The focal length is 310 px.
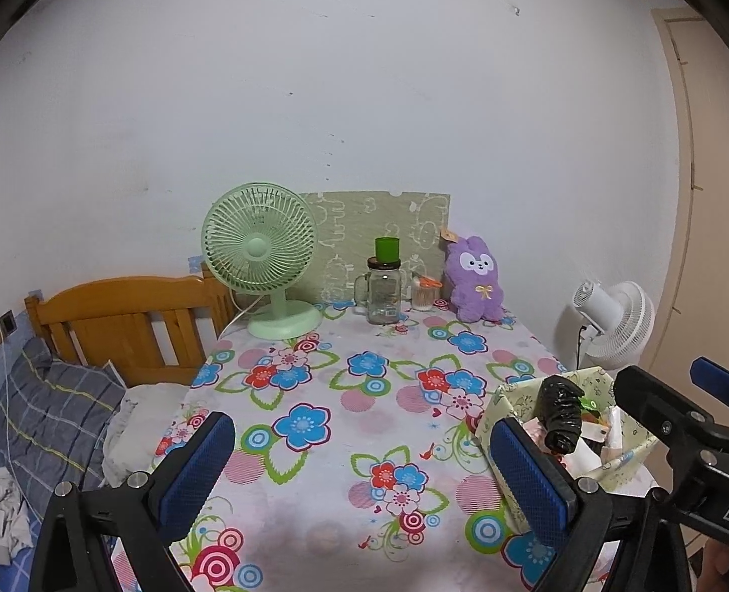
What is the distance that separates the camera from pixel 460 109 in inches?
25.53

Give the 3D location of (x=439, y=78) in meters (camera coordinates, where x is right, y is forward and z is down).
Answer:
(0.185, 0.615, -0.547)

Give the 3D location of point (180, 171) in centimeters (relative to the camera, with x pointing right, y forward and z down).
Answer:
(-46.4, 64.2, -33.0)

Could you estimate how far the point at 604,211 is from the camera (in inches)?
30.07

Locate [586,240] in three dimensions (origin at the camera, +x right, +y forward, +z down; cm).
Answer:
(71.2, 79.9, -19.9)

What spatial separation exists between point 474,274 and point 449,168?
273 mm

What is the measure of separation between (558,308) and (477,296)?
1.415 ft

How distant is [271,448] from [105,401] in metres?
0.69

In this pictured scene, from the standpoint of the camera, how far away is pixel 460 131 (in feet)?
2.21

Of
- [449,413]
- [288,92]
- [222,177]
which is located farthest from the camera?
[222,177]

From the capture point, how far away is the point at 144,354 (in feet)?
2.56

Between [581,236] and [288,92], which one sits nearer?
[288,92]

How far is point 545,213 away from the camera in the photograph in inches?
30.05

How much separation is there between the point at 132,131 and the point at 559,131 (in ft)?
3.87

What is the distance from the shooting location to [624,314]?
0.67 meters

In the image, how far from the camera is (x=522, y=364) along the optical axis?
1.730 feet

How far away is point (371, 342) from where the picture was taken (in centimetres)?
61.5

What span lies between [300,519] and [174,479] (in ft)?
0.90

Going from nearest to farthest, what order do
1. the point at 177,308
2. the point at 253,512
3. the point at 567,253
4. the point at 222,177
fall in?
1. the point at 253,512
2. the point at 222,177
3. the point at 177,308
4. the point at 567,253

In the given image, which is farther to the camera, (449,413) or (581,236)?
(581,236)

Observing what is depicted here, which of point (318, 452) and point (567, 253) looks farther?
point (567, 253)

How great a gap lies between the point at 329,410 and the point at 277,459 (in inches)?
4.50

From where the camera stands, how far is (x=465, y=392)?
465mm
